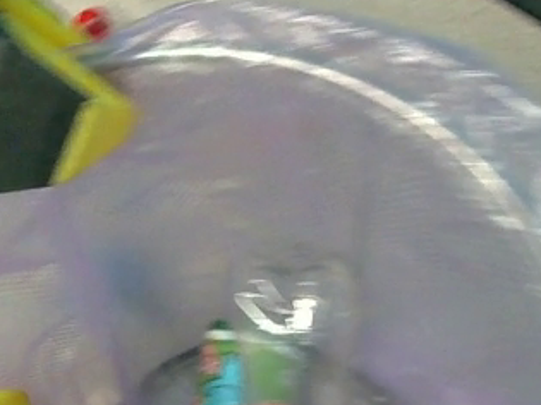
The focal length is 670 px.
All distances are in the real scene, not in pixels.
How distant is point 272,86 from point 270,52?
14mm

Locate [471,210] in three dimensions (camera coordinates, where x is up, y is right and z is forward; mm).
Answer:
(-2, 65, 216)

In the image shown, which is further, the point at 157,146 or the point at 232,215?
the point at 232,215

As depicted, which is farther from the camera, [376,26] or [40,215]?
[40,215]

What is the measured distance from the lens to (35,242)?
302 mm

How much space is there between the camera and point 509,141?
0.20 meters

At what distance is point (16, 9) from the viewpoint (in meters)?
0.24

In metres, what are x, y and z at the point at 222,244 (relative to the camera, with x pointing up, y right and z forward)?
(-0.021, -0.024, 0.347)

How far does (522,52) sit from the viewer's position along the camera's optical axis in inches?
23.25

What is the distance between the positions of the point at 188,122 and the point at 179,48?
3.8cm

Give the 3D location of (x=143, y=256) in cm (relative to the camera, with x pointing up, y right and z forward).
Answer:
(-2.8, -6.5, 35.1)

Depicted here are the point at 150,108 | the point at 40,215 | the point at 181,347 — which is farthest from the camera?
the point at 181,347

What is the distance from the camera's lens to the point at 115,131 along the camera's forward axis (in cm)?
24.5

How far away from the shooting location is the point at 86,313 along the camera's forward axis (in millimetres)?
359

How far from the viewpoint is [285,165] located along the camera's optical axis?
0.928 feet

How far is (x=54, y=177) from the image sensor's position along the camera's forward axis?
0.764 ft

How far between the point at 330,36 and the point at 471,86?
0.05 m

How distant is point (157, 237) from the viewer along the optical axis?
0.34 m

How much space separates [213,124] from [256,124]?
0.061ft

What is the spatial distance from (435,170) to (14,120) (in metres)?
0.14

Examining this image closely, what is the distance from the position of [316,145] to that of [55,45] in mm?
105

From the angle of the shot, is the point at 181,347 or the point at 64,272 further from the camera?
the point at 181,347

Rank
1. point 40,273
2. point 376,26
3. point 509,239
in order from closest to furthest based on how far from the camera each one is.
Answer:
point 509,239
point 376,26
point 40,273
